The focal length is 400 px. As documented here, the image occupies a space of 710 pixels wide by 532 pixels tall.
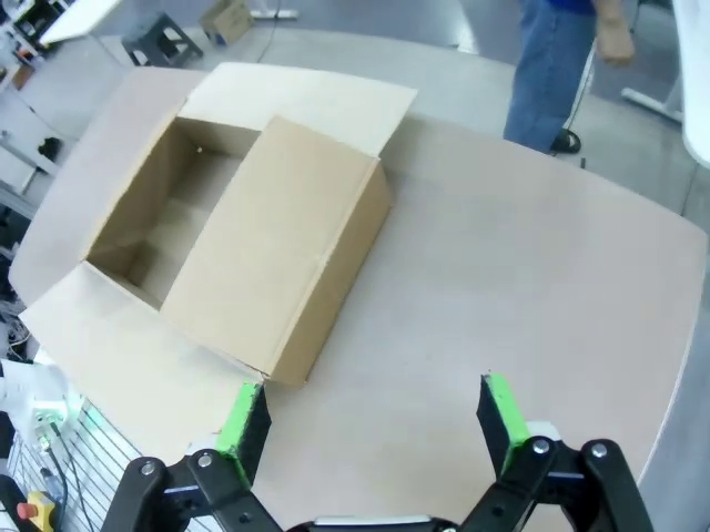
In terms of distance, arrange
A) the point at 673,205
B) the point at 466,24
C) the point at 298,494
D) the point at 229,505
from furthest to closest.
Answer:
the point at 466,24 > the point at 673,205 > the point at 298,494 > the point at 229,505

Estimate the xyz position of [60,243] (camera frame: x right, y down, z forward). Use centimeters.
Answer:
(-59.7, -6.2, 64.3)

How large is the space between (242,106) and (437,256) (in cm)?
32.2

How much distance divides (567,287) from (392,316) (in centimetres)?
20.6

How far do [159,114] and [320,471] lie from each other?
68.3cm

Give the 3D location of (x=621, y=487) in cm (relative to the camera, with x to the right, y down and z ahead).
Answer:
(6.1, 5.0, 7.1)

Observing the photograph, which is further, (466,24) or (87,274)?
(466,24)

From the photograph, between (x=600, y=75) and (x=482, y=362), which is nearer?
(x=482, y=362)

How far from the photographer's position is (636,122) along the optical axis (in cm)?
134.4

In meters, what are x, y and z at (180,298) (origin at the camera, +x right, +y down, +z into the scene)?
(-0.171, 0.023, 0.356)

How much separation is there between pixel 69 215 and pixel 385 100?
0.658m

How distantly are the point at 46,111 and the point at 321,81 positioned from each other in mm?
3503

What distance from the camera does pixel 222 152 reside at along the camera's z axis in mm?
583

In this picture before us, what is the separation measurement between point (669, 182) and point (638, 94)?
454 mm

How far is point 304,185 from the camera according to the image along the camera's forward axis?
0.387 m

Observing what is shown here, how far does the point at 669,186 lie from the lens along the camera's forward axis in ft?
4.035

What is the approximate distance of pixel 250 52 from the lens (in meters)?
1.957

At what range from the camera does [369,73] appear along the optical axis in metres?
1.695

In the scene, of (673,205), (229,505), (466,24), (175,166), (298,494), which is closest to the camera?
(229,505)

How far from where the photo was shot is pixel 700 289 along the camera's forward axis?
375mm

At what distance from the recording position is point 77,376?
358 mm

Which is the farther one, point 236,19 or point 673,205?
point 236,19

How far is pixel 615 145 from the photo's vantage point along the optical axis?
1.332 metres
